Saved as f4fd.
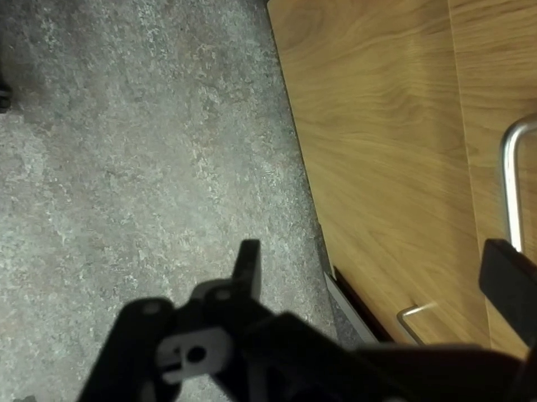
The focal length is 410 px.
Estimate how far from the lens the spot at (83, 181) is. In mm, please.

864

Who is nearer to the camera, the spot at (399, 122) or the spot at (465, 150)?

spot at (465, 150)

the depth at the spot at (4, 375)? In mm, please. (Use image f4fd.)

936

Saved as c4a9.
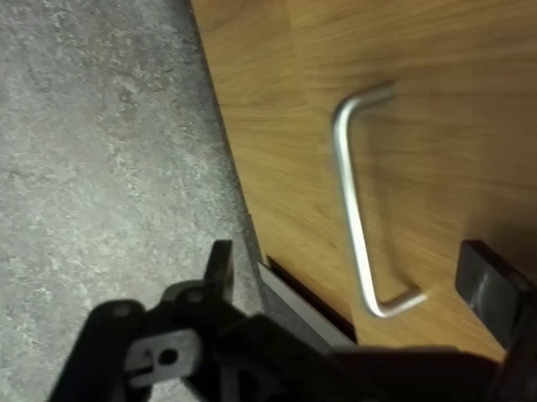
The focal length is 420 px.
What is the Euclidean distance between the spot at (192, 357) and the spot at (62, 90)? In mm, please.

778

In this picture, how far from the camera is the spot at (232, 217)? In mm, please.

951

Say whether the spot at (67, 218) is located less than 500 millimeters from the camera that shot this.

no

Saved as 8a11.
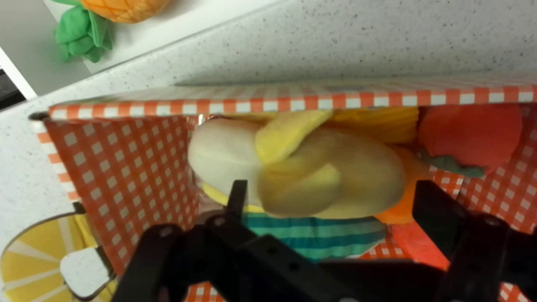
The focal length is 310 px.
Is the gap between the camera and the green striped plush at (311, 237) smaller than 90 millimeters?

no

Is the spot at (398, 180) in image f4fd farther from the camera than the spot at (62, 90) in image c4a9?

no

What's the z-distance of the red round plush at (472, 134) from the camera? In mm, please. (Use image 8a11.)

170

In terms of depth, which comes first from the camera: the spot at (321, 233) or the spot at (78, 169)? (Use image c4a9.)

spot at (321, 233)

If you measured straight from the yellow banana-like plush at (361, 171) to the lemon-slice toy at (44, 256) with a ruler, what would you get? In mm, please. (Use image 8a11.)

163

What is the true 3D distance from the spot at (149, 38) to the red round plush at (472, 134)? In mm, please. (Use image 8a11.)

333

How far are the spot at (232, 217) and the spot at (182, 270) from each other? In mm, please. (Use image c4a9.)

161

